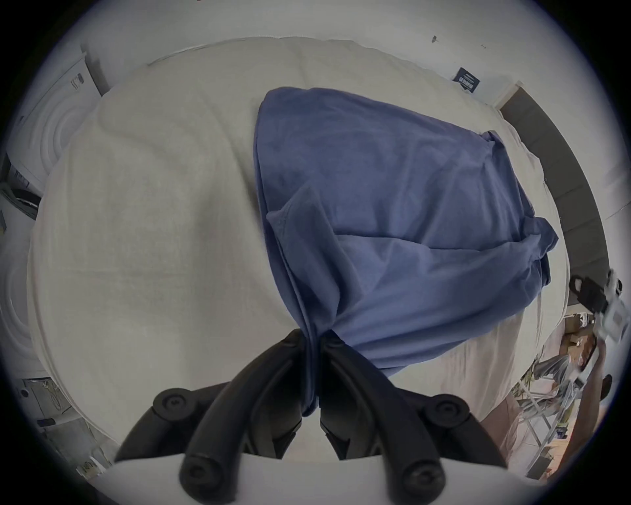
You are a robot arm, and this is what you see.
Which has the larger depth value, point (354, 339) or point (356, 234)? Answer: Between point (354, 339) and point (356, 234), the object deeper in the scene is point (356, 234).
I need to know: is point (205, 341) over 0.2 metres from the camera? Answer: no
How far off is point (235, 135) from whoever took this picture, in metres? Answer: Point (235, 135) is at a depth of 0.176 metres.
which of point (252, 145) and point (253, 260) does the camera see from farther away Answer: For point (252, 145) versus point (253, 260), the deeper object is point (252, 145).
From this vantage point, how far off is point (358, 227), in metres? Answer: The estimated depth of point (358, 227) from the camera is 0.176 metres.
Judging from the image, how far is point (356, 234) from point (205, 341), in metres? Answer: Taking depth into account, point (356, 234) and point (205, 341) are 0.168 metres apart.
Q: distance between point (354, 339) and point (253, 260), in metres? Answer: Measured point to point, point (354, 339) and point (253, 260) are 0.109 metres apart.
